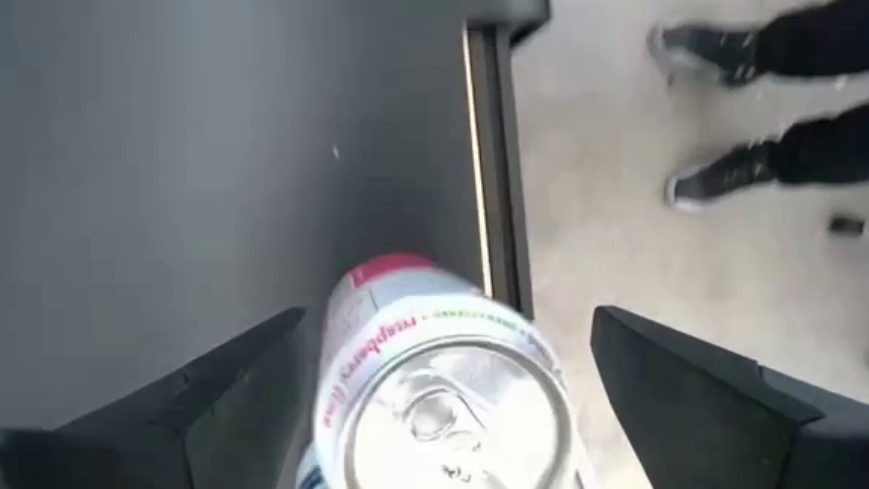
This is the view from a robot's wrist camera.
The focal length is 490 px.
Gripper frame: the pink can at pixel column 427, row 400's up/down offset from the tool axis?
Down by 1.8 centimeters
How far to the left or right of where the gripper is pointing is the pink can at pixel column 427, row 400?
Left by 0.6 centimeters
